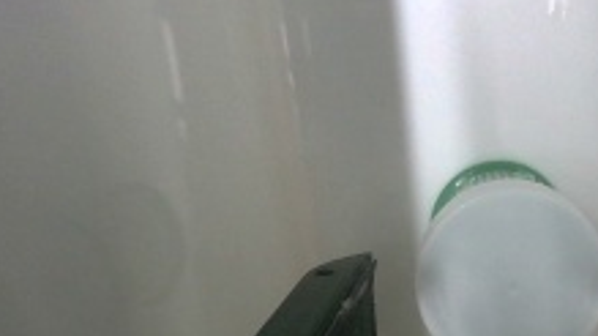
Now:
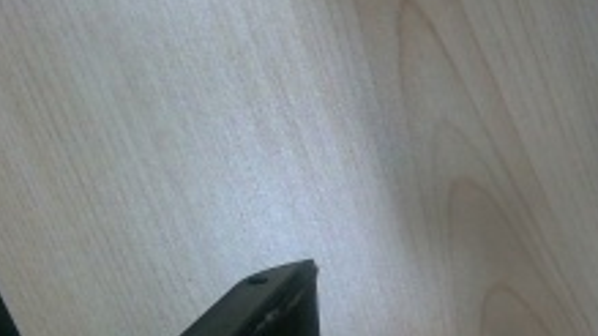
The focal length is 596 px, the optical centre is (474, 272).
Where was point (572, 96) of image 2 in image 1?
out of view
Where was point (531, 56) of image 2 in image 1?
out of view
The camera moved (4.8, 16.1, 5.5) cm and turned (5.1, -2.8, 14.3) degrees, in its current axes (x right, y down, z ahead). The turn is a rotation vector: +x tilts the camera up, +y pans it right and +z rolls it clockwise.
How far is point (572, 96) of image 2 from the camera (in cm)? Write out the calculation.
In image 1: out of view, so can't triangulate
Estimated depth ≈ 15.1 cm
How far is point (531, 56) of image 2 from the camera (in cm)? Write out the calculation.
In image 1: out of view, so can't triangulate
Estimated depth ≈ 14.9 cm
